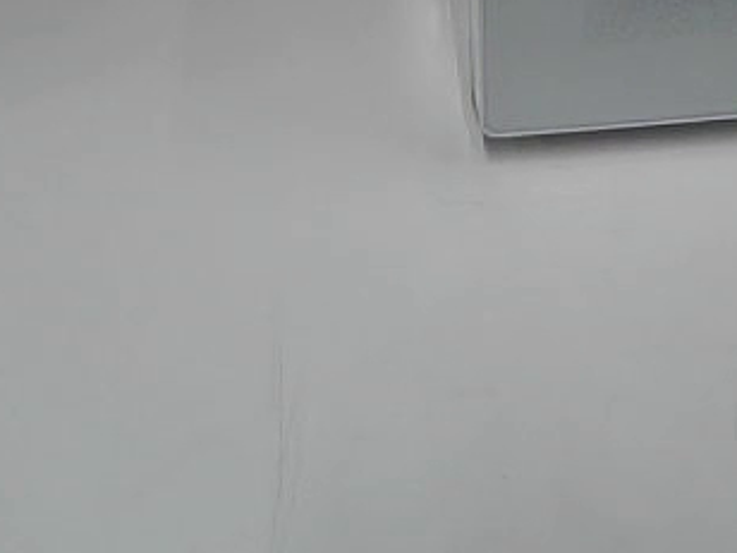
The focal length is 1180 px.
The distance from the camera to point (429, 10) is 63.8 centimeters.
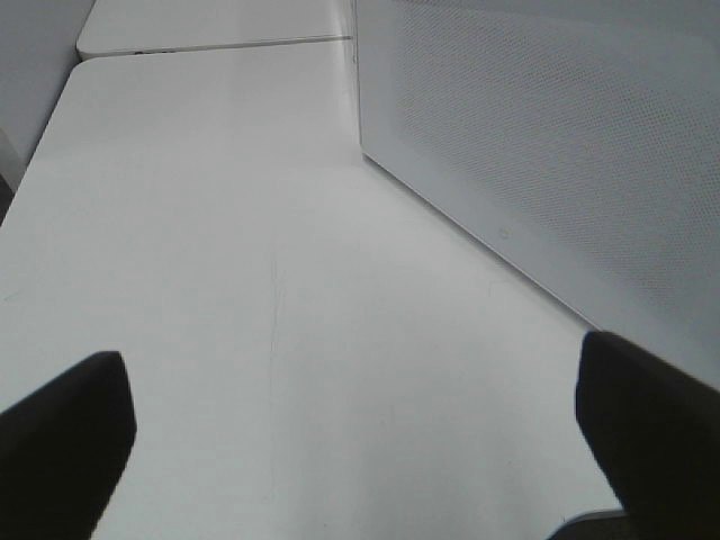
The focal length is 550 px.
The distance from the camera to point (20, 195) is 55.6 centimeters.
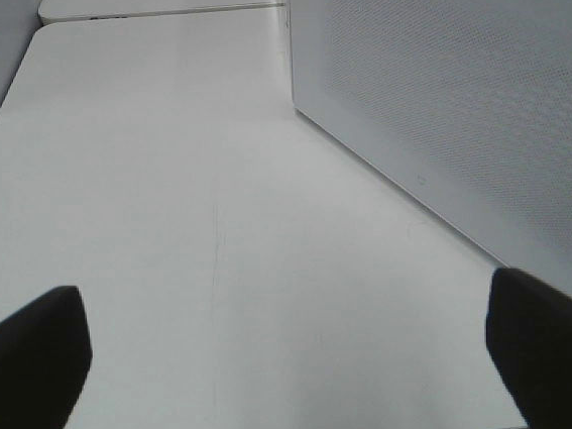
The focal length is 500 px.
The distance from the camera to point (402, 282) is 41.6 centimeters.
